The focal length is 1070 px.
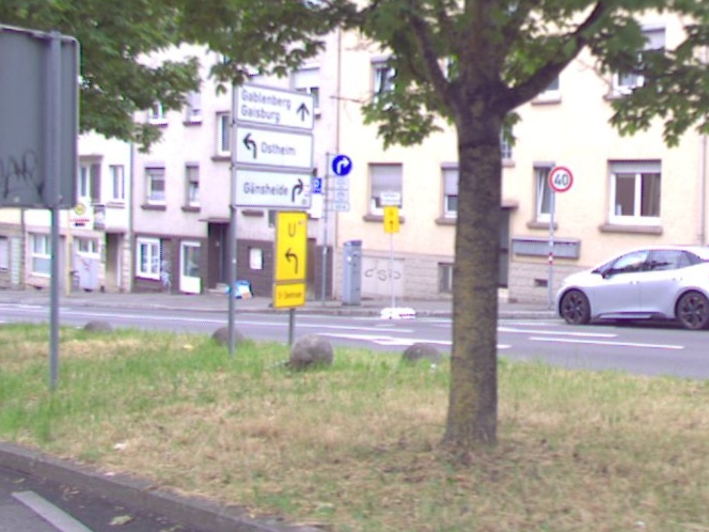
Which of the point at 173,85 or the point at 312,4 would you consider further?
the point at 173,85

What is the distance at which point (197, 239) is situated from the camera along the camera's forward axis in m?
38.8

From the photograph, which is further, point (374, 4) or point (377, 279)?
point (377, 279)

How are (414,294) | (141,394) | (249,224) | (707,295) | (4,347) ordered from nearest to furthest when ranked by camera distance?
1. (141,394)
2. (4,347)
3. (707,295)
4. (414,294)
5. (249,224)

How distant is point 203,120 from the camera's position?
3819cm

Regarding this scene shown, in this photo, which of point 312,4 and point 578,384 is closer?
point 312,4

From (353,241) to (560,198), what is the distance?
18.9 feet

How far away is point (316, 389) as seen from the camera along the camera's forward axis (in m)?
10.4

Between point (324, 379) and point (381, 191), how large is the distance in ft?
48.5

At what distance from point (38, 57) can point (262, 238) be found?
24904mm

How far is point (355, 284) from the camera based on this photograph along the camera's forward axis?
2831 cm

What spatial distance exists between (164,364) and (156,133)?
5.22 meters

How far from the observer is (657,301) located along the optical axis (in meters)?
18.9

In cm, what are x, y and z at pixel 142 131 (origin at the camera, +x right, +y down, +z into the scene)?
(-305, -193, 1653)

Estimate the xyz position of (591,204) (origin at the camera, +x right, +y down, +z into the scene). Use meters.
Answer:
(5.54, -1.39, 24.47)

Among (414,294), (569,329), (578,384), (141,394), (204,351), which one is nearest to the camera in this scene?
(578,384)

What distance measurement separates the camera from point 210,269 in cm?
3800

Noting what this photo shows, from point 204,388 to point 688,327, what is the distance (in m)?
10.4

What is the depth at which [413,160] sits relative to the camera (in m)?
29.5

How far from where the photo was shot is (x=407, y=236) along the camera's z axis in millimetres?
29808

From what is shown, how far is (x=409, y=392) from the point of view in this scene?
32.6ft

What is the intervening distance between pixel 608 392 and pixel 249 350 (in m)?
5.94

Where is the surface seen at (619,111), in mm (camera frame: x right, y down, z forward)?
(2011, -1138, 7861)
